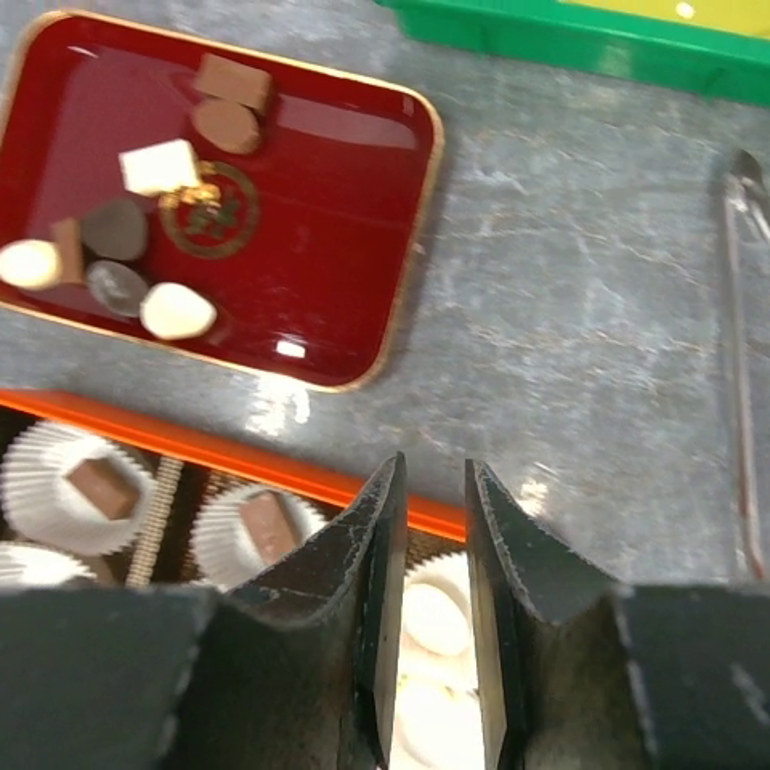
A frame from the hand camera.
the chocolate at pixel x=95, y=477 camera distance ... 332 mm.
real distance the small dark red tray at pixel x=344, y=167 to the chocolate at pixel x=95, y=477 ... 215 mm.
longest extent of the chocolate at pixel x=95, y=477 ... 38 mm.
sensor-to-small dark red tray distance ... 350 mm.
